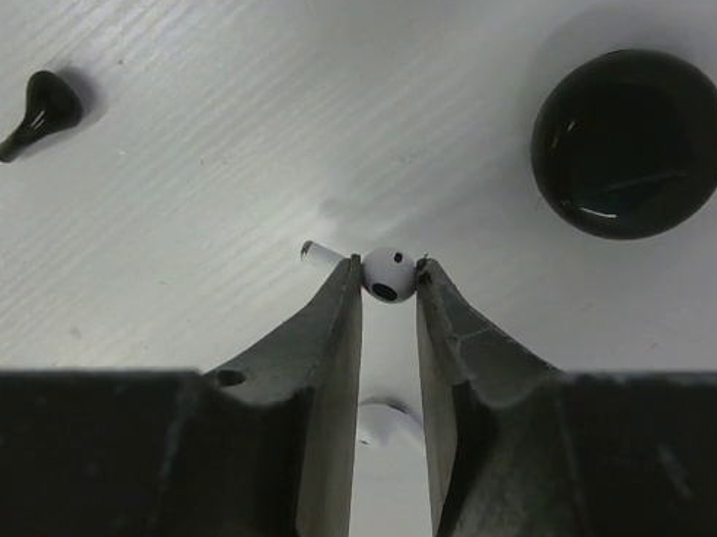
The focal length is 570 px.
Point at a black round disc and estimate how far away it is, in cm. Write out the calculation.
Location: (633, 133)
Opposite edges: (560, 214), (702, 73)
Size in the image = √((702 - 560)² + (214 - 73)²) = 200 px
True size ≈ 4.8 cm
Depth = focal length × true size / size in the image = 570 × 4.8 / 200 = 13.7 cm
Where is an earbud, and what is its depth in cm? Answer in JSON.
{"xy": [54, 107], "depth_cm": 15.0}
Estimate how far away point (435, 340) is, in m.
0.092
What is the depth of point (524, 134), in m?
0.158
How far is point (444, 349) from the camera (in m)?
0.087
